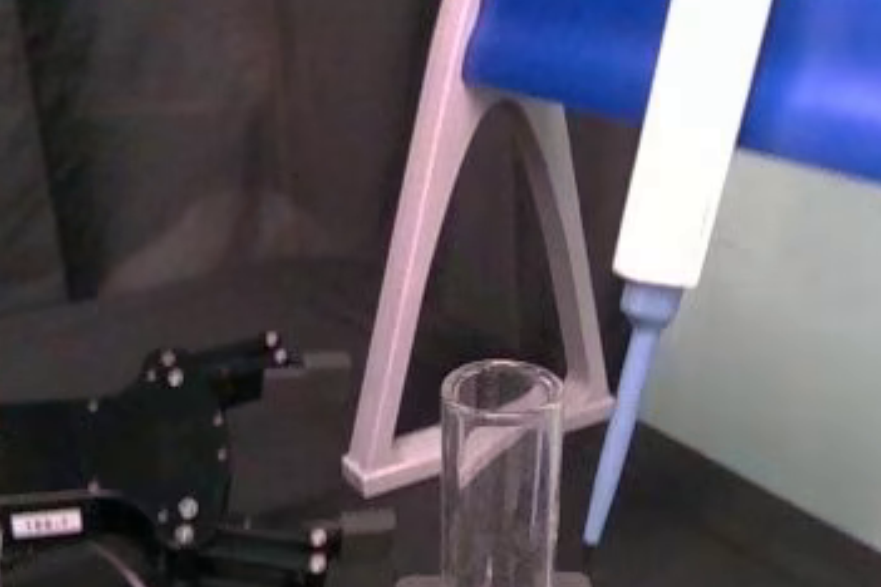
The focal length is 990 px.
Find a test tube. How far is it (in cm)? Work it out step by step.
Position in the image: (488, 425)
Edges: (442, 583), (550, 582)
Span in the image = √((550 − 442)² + (583 − 582)²) = 108 px
Actual span ≈ 1.5 cm
Distance = focal length × actual span / span in the image = 990 × 1.5 / 108 = 13.8 cm
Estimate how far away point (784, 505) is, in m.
0.499
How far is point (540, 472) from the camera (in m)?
0.132
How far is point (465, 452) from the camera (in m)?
0.131
